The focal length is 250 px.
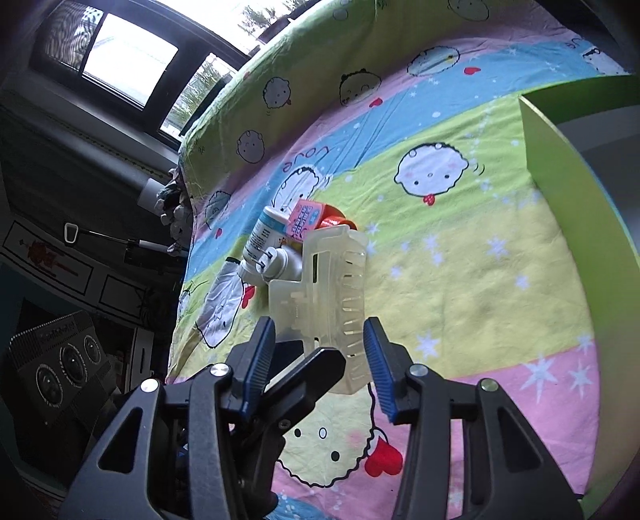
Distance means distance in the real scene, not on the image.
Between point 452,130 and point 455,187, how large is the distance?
78 mm

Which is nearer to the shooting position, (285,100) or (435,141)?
(435,141)

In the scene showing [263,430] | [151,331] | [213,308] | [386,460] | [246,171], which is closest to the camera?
[263,430]

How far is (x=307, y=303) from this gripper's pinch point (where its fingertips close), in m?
0.017

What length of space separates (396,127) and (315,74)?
26.2 centimetres

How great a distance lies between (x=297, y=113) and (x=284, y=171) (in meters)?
0.155

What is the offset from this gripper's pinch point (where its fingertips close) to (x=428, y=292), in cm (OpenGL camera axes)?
(7.9, 1.3, -4.4)

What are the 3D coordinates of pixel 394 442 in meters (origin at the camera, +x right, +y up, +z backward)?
(0.052, -0.129, -0.135)

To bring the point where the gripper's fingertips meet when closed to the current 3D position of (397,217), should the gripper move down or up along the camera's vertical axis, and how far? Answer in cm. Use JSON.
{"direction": "up", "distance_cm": 7.8}

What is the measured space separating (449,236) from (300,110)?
0.425m

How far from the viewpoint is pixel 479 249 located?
15.5 centimetres

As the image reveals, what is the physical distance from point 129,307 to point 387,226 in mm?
2637

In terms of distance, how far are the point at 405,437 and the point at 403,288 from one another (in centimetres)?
11.6

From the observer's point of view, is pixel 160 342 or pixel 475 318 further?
pixel 160 342

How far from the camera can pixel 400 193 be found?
228mm

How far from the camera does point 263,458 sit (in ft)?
0.203

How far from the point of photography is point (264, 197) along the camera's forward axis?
0.419 metres

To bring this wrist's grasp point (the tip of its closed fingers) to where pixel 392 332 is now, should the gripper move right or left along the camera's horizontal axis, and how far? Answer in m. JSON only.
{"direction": "right", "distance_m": 0.054}

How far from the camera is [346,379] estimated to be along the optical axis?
124mm

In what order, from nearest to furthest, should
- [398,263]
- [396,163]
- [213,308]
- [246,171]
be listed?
[398,263] < [396,163] < [213,308] < [246,171]

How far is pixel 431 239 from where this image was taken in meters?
0.187

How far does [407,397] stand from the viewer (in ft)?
0.225

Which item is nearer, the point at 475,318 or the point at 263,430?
the point at 263,430

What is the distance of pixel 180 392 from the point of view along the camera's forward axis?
68 mm

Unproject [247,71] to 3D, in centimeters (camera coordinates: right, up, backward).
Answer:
(-17.9, 45.7, -43.7)

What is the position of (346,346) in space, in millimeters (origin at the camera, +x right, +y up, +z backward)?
(13, -45, -125)

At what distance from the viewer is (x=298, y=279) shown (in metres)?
0.250
